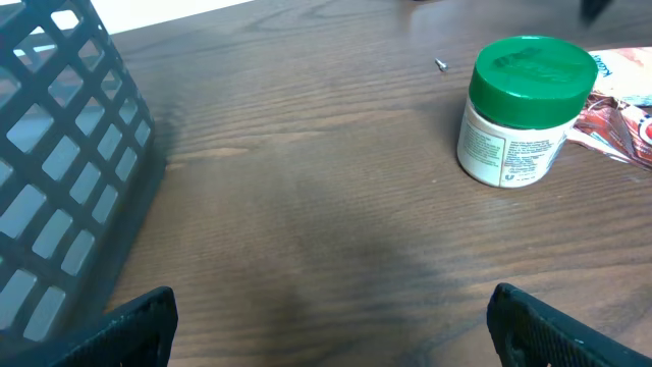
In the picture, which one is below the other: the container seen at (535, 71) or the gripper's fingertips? the gripper's fingertips
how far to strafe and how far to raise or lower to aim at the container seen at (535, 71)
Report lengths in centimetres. right by 12.2 cm / up by 4.7 cm
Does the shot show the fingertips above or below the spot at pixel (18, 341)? above
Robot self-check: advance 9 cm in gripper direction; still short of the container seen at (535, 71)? yes
